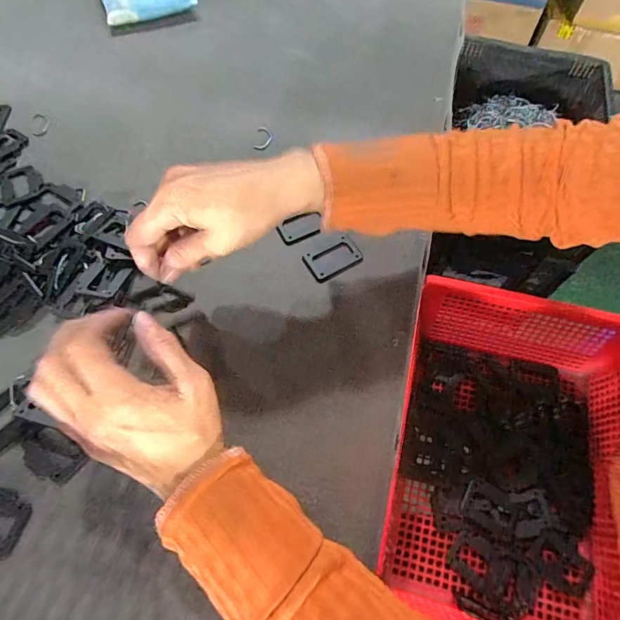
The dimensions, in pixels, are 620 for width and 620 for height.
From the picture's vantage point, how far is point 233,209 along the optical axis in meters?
0.265

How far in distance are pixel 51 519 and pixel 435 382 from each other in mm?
365

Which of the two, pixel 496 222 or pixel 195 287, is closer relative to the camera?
pixel 496 222

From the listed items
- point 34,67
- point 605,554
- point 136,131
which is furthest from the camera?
point 34,67

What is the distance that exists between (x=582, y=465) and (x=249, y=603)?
352mm

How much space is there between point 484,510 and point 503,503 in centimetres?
2.0

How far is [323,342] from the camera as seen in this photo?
364 mm

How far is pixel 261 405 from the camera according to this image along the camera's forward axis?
33.7 cm

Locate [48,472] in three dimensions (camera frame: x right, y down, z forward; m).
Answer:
(-0.187, 0.116, 0.320)

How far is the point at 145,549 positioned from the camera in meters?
0.301

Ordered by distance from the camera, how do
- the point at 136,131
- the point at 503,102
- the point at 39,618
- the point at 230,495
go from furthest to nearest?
the point at 503,102 → the point at 136,131 → the point at 39,618 → the point at 230,495

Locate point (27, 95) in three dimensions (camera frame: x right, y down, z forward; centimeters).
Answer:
(-33.5, -25.6, 50.2)

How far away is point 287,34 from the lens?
0.546 m

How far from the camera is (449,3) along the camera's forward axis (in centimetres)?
60.2

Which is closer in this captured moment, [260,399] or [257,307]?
[260,399]

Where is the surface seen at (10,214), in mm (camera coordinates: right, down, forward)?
(-293, -95, 423)

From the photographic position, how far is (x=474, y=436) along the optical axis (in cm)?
43.9

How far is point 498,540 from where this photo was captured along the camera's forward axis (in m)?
0.398

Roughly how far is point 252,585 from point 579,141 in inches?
13.24

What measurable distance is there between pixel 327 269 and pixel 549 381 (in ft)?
0.956

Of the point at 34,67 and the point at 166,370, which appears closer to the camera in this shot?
the point at 166,370

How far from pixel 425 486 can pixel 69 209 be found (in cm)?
44.9

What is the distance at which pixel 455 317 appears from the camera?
0.453 meters
